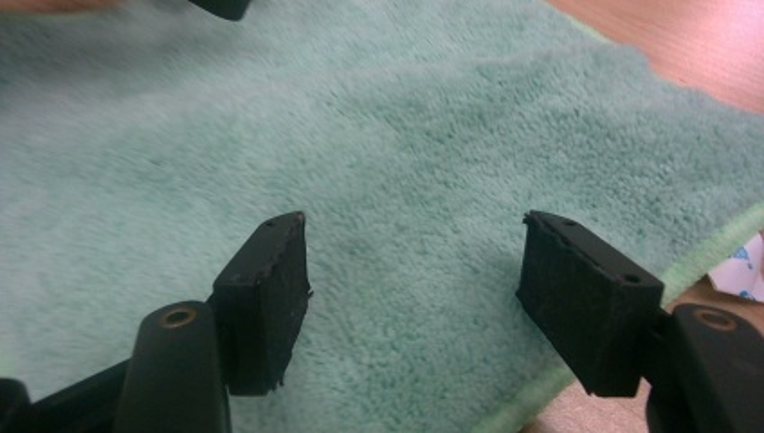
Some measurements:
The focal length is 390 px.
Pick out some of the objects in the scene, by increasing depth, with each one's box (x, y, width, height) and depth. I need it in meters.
- black object: [0, 213, 312, 220]; 0.064 m
- black object: [517, 211, 247, 222]; 0.080 m
- green towel: [0, 0, 764, 433]; 0.146 m

